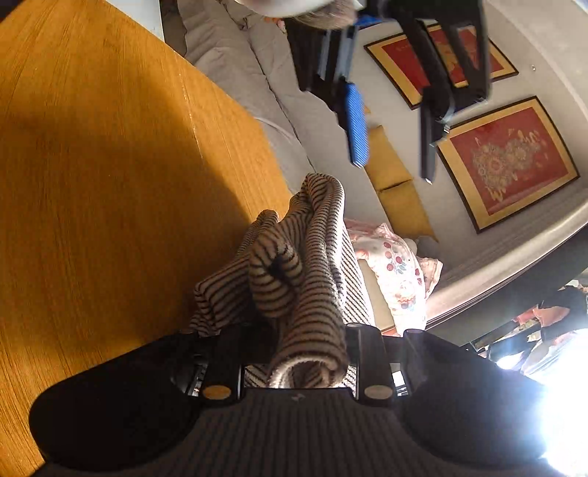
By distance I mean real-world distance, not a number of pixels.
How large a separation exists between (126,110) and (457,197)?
5.684 ft

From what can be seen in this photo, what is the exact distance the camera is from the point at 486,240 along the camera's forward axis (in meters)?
1.396

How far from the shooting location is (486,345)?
196.8 cm

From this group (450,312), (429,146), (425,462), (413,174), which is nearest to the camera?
(425,462)

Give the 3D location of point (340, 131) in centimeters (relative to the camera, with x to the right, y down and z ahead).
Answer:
(25.6, -69.8, 152.6)

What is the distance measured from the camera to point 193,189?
0.200m

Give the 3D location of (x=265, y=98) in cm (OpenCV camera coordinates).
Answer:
(-15.1, -71.9, 117.0)

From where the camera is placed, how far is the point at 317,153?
1536 millimetres

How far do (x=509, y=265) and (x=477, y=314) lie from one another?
0.292 metres

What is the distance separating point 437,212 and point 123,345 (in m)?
1.693

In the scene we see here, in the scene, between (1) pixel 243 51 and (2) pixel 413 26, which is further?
(1) pixel 243 51

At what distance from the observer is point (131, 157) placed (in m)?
0.142

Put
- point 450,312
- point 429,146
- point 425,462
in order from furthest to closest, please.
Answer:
1. point 450,312
2. point 429,146
3. point 425,462

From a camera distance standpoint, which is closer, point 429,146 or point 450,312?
point 429,146

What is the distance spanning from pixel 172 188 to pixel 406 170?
63.46 inches

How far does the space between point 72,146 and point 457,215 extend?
175.1 cm

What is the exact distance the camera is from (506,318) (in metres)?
1.068

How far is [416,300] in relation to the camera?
0.745 meters

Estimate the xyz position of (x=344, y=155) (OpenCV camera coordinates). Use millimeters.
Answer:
(275, -540, 1512)

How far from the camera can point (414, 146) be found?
5.093 ft

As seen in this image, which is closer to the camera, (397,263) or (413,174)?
(397,263)

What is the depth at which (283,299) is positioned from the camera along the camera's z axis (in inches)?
4.28

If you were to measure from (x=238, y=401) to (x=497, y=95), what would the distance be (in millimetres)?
2266
